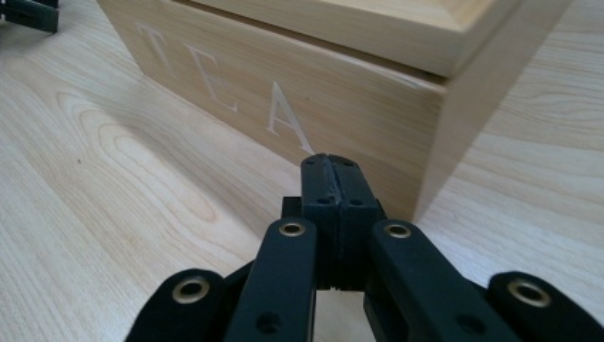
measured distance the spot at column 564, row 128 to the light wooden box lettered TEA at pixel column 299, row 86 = 13.5 cm
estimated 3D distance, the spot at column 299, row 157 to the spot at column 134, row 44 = 14.9 cm
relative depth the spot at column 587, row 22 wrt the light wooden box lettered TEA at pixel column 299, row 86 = 8.6 cm
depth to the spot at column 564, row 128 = 15.0 cm
